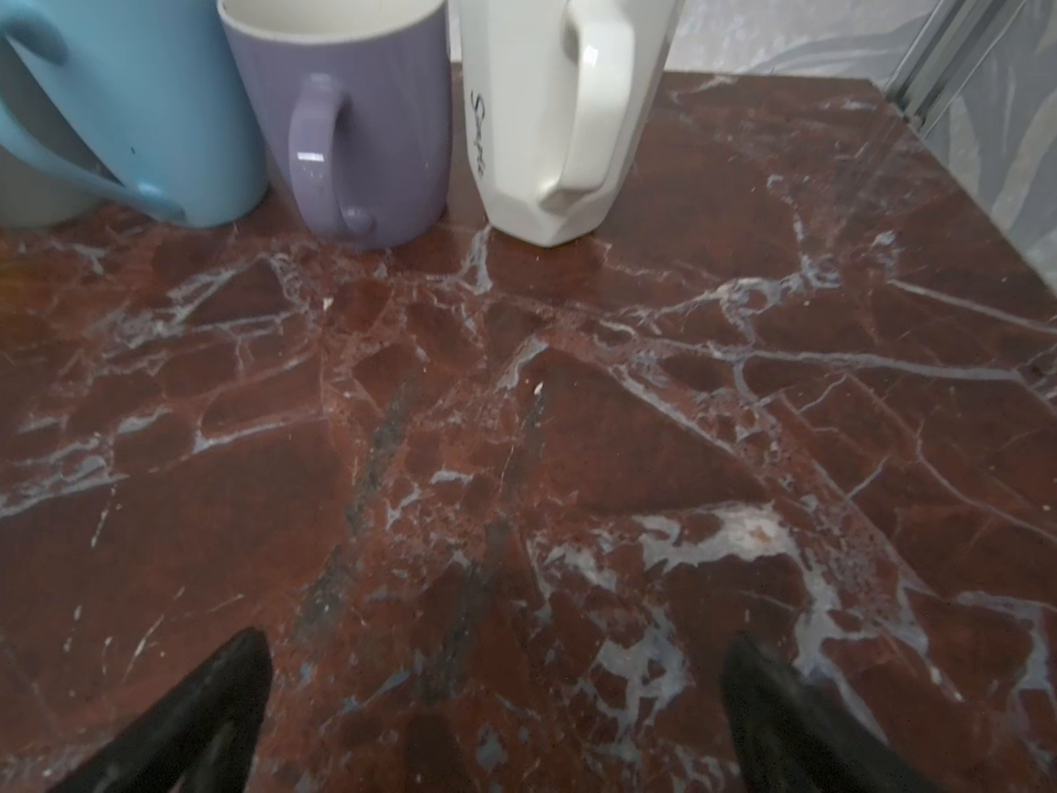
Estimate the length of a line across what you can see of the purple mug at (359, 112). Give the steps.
Physical span ≈ 7.7 cm
Edge pixels: (256, 115), (452, 110)
Span in pixels = √((452 − 256)² + (115 − 110)²) = 196 px
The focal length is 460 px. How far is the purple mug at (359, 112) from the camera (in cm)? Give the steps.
Distance = focal length × physical span ÷ span in pixels = 460 × 7.7 ÷ 196 = 18.1 cm
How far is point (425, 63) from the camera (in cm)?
17.2
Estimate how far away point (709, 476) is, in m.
0.163
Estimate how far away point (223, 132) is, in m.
0.203
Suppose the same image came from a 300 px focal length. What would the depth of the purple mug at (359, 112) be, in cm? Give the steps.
Distance = focal length × physical span ÷ span in pixels = 300 × 7.7 ÷ 196 = 11.8 cm
